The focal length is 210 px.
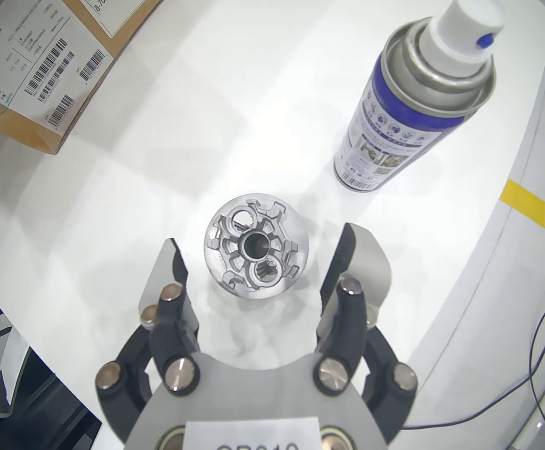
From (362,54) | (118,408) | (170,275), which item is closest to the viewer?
(118,408)

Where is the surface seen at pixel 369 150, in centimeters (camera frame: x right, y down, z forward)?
(5.3, -3.8, 10.6)

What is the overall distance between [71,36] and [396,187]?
314 mm

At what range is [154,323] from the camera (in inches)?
2.85

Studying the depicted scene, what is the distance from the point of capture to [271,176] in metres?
0.171

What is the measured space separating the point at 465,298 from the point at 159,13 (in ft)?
1.340

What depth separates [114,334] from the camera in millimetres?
176

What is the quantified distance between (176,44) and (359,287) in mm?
272

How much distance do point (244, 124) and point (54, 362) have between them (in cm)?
28.7

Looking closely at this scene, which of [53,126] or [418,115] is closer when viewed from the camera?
[418,115]

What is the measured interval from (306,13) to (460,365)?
342mm

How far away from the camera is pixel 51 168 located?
0.203 m

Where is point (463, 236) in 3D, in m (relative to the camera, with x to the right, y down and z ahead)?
(0.145, 0.010, 0.146)

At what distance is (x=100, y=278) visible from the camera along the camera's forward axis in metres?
0.182

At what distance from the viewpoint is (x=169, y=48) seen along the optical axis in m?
0.199

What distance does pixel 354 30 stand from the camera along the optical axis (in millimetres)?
173

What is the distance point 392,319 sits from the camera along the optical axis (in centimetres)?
14.8

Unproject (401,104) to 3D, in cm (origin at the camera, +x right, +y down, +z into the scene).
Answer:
(5.0, -4.4, 7.4)

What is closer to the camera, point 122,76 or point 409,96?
point 409,96

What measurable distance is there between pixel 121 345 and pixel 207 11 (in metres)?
0.334

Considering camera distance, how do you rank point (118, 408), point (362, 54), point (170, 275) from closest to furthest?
point (118, 408) → point (170, 275) → point (362, 54)

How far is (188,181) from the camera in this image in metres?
0.181

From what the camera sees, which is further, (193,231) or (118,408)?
(193,231)
